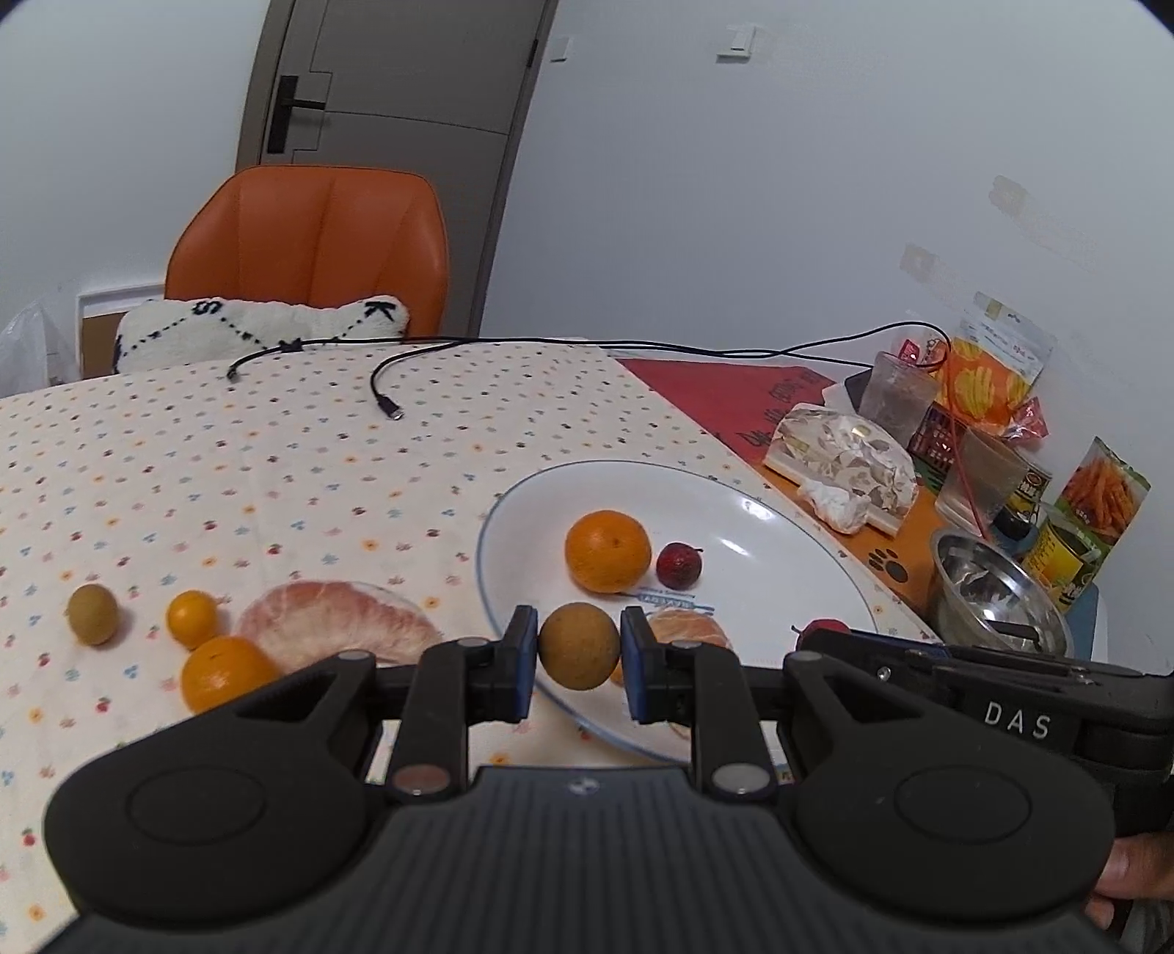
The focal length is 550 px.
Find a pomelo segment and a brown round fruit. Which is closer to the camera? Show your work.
Pomelo segment: at (338, 624), depth ≈ 20.7 cm
Brown round fruit: at (578, 646), depth ≈ 13.5 cm
Depths: 13.5 < 20.7
Closer: brown round fruit
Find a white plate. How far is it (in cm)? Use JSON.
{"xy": [742, 507], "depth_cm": 33.0}
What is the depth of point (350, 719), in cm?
7.7
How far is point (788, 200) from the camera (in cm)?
86.9
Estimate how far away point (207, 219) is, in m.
0.630
